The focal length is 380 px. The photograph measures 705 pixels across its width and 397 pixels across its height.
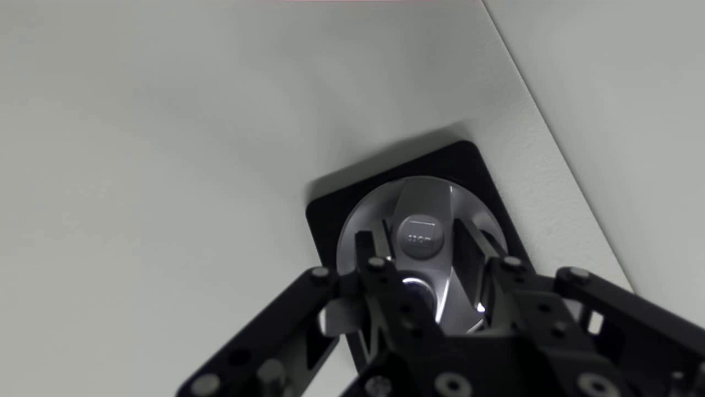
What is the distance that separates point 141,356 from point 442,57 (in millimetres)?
213

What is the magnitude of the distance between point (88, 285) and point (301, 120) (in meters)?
0.145

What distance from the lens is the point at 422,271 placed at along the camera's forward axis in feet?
0.485

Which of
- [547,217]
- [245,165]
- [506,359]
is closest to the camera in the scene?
[506,359]

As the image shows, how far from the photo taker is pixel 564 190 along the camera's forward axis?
16.3cm

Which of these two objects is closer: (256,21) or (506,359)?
(506,359)

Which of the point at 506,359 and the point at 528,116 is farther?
the point at 528,116

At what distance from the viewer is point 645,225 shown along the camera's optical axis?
0.179 metres

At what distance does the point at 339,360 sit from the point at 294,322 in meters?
0.087

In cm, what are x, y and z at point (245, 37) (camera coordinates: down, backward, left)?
(-8.8, -20.6, 5.5)

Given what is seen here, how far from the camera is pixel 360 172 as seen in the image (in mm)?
184

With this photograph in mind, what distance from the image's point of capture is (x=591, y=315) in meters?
0.109

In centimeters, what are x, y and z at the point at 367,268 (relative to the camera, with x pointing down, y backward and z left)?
(2.2, -12.1, -0.7)

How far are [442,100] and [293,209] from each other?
89 mm

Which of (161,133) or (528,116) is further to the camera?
(161,133)

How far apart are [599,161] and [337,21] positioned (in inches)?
5.87

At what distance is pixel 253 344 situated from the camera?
0.090 meters

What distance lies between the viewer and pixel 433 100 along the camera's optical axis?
18.1 centimetres

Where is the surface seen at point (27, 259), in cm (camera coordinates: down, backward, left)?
(3.5, -21.2, 17.9)

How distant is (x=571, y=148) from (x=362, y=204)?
11.1 cm

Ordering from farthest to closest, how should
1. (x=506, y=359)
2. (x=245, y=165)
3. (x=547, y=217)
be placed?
(x=245, y=165), (x=547, y=217), (x=506, y=359)

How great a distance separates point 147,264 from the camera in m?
0.199

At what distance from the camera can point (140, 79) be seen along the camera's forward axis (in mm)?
216
